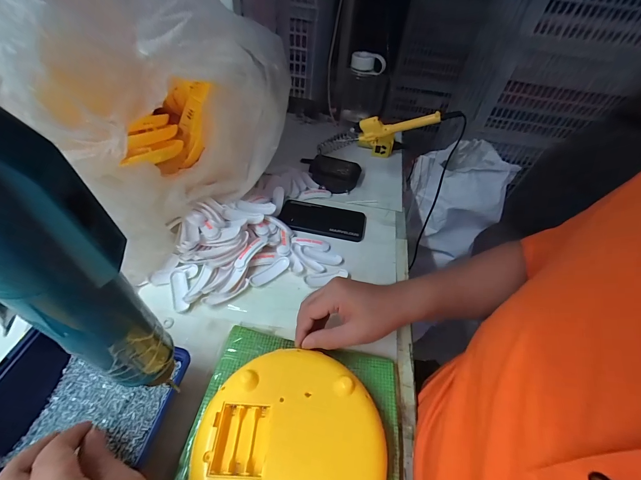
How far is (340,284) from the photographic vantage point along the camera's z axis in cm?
34.9

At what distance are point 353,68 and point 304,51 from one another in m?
0.858

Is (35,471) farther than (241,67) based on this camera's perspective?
No

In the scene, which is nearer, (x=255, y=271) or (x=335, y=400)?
(x=335, y=400)

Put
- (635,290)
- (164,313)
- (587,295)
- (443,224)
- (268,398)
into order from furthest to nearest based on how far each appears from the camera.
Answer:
(443,224), (164,313), (268,398), (587,295), (635,290)

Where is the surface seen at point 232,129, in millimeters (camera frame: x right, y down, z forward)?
(-135, -169, 438)

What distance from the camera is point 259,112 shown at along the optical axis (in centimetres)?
40.3

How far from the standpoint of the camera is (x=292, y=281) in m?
0.453

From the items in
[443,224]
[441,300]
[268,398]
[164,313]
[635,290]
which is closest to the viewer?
[635,290]

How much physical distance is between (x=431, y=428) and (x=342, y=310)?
155mm

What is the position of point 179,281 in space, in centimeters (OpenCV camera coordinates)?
(-21.1, 6.2, 43.0)

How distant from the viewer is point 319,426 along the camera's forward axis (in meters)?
0.283

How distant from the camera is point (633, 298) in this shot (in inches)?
7.50

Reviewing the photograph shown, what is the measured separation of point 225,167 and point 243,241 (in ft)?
0.452

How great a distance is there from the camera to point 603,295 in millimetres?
207

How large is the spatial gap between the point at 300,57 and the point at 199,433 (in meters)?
1.541

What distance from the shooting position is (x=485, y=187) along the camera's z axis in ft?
2.444

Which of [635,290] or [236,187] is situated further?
[236,187]

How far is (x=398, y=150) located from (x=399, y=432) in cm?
61.7

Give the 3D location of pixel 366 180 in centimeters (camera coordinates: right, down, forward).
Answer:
(10.6, -14.0, 66.7)

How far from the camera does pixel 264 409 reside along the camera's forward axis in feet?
0.967

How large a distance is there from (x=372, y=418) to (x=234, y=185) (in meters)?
0.402

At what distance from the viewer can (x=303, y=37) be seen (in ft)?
4.368
